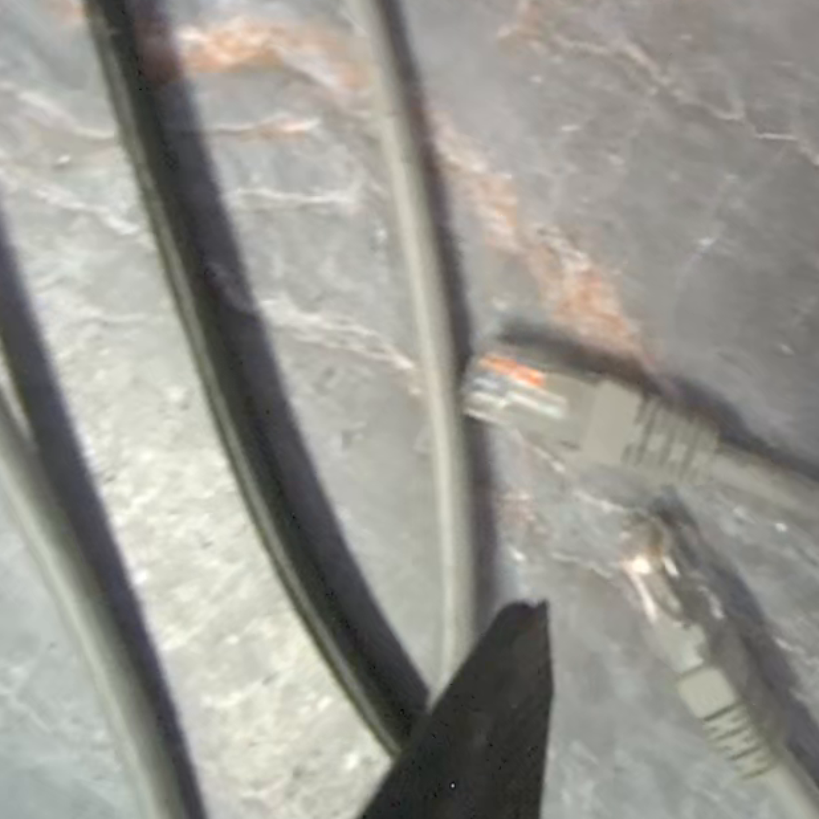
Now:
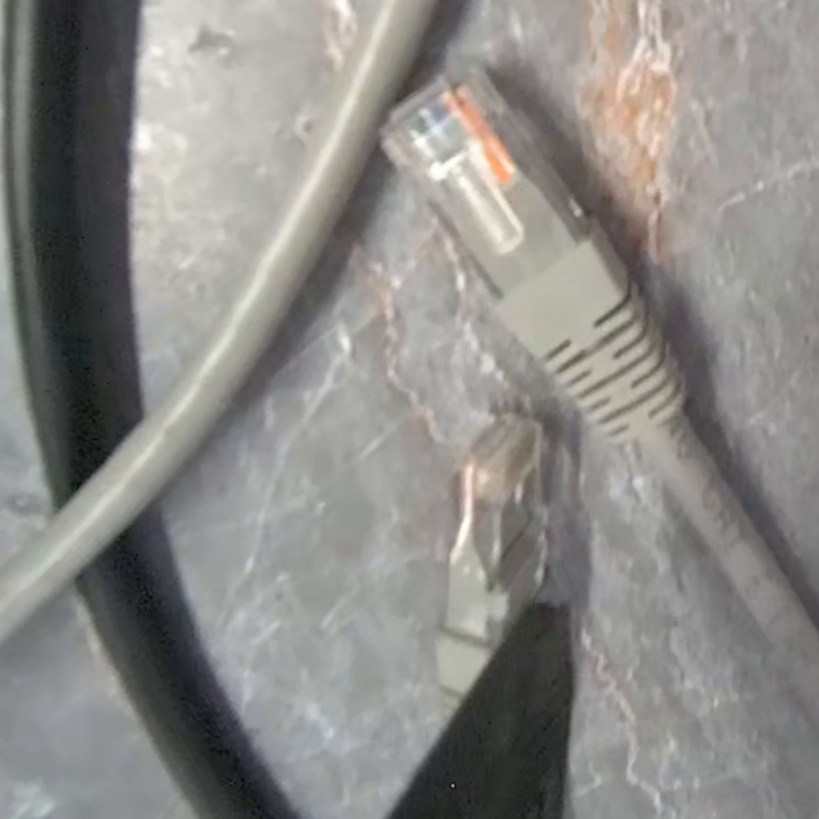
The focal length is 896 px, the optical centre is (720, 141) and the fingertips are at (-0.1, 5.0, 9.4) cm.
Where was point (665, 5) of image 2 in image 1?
[566, 233]
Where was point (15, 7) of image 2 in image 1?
[246, 487]
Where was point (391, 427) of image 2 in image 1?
[576, 589]
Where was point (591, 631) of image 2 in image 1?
[780, 635]
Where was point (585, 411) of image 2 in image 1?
[674, 486]
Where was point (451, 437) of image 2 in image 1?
[612, 566]
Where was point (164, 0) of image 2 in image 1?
[314, 431]
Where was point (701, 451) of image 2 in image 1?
[751, 457]
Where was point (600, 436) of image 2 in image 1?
[695, 497]
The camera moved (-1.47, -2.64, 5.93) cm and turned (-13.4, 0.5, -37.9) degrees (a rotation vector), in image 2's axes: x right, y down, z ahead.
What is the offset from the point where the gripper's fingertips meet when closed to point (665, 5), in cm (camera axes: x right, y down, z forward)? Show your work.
In image 1: (566, 233)
Lens distortion: small, but non-square pixels can throw off triangulation
Depth ≈ 9.9 cm
Right of the camera = (x - centre x) × depth / focal length = (665 - 720) × 9.9 / 896 = -0.6 cm
Down from the camera = (y - centre y) × depth / focal length = (5 - 141) × 9.9 / 896 = -1.5 cm
Offset = (right, down, depth) - fingertips = (-0.6, -1.5, 9.9) - (-0.1, 5.0, 9.4) = (-0.5, -6.5, 0.5) cm
Between the fingers? no
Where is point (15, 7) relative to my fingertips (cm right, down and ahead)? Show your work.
In image 1: (246, 487)
Lens distortion: small, but non-square pixels can throw off triangulation
Depth ≈ 8.8 cm
Right of the camera = (x - centre x) × depth / focal length = (15 - 720) × 8.8 / 896 = -6.9 cm
Down from the camera = (y - centre y) × depth / focal length = (7 - 141) × 8.8 / 896 = -1.3 cm
Offset = (right, down, depth) - fingertips = (-6.9, -1.3, 8.8) - (-0.1, 5.0, 9.4) = (-6.8, -6.3, -0.6) cm
Between the fingers? no
